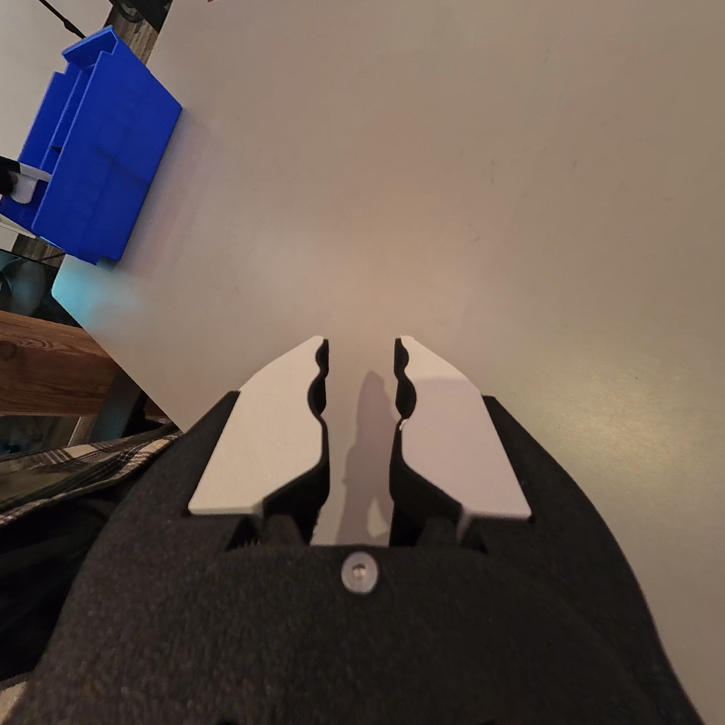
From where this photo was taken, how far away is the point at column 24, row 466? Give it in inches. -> 12.6 in
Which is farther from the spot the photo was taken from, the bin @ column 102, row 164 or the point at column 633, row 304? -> The bin @ column 102, row 164
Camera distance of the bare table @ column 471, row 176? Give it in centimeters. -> 22.7 cm
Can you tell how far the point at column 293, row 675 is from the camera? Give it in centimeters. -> 3.9 cm
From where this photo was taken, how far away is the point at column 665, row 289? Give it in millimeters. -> 162 mm
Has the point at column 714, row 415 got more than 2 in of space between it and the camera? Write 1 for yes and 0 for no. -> 1
